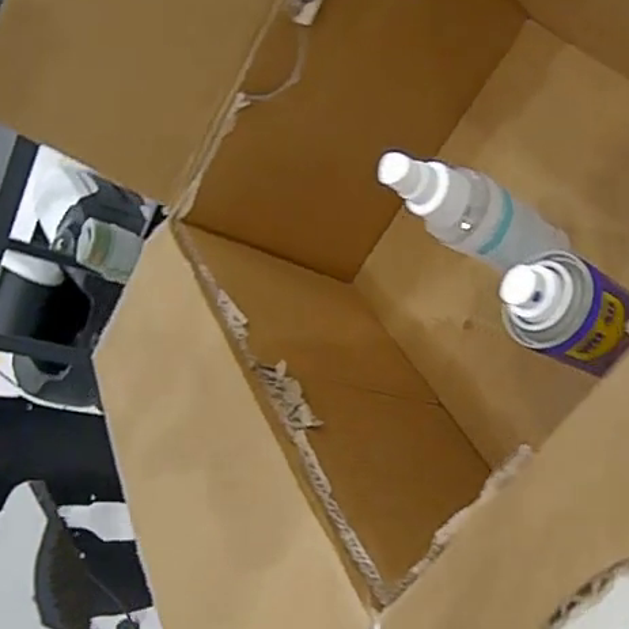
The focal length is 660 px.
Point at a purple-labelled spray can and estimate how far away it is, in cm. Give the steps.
Position in the image: (567, 313)
Edges: (547, 357), (586, 261)
Size in pixels = √((586 - 547)² + (357 - 261)²) = 104 px
Actual size ≈ 4.5 cm
Distance from the camera = focal length · actual size / size in pixels = 660 · 4.5 / 104 = 28.6 cm
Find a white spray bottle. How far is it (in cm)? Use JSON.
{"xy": [458, 205], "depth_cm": 31.9}
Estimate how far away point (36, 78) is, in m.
0.350
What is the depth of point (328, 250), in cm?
49.2
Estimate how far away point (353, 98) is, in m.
0.419
